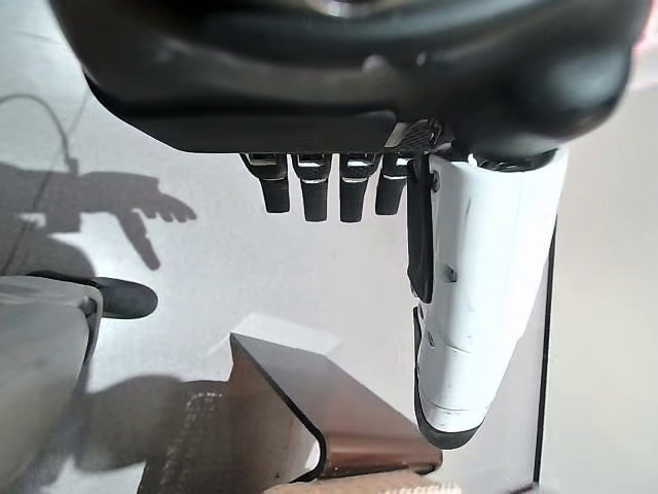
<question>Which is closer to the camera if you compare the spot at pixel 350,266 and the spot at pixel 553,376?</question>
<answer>spot at pixel 350,266</answer>
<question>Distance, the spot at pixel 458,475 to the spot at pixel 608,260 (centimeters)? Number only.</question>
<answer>121.2</answer>
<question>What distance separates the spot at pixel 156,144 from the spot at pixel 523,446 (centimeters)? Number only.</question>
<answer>181.2</answer>
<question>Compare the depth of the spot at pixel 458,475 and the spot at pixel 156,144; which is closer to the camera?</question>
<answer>spot at pixel 156,144</answer>
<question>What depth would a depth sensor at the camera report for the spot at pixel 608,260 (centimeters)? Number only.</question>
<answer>157.0</answer>
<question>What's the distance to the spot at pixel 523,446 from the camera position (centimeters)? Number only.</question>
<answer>147.6</answer>
